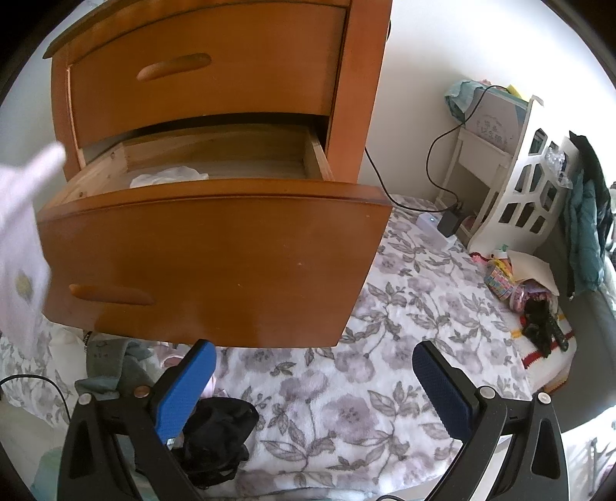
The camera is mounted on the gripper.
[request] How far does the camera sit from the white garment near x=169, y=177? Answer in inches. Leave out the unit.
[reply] 10.0
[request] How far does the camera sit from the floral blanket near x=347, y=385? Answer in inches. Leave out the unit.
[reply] 11.4
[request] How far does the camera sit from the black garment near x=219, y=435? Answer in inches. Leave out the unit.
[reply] 7.2
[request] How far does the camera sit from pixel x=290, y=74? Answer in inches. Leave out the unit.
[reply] 7.4
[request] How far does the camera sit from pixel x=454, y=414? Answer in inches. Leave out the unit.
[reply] 2.4
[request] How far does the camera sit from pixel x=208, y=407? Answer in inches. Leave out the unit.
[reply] 7.7
